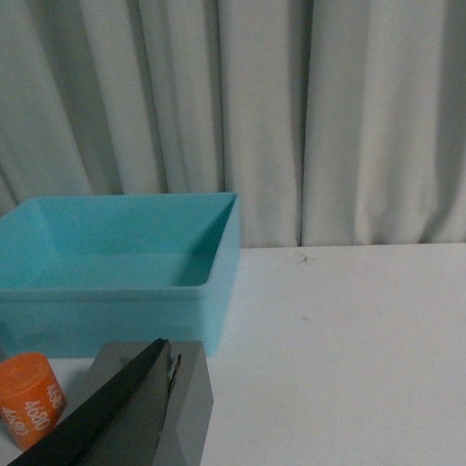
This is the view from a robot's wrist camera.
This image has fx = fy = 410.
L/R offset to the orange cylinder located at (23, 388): Left 224mm.
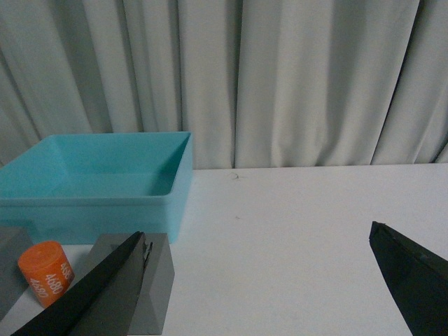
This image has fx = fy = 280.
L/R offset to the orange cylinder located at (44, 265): Left 224mm.
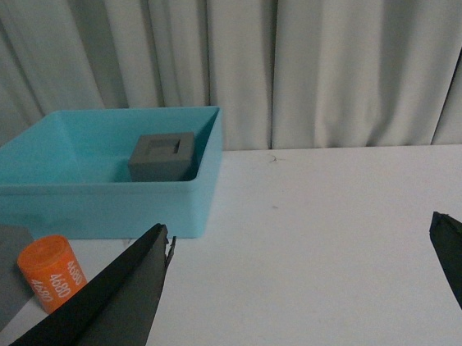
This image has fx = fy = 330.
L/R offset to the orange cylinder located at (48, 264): Left 224mm.
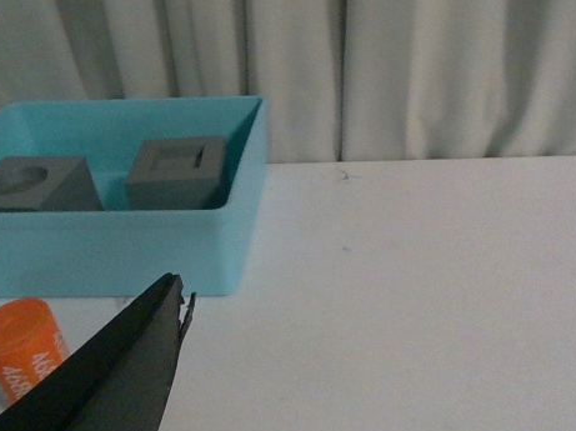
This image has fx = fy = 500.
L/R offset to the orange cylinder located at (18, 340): Left 213mm.
